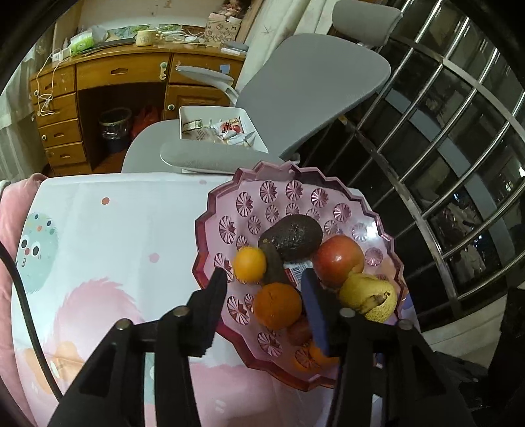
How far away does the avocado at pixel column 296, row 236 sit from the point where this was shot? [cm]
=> 23 cm or so.
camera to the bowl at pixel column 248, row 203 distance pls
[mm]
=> It's roughly 242 mm from the lens.
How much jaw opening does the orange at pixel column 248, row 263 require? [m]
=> Looks like 0.03 m.
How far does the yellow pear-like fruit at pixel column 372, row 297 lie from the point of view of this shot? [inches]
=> 6 in, roughly.
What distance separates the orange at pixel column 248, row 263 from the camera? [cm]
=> The depth is 18 cm.
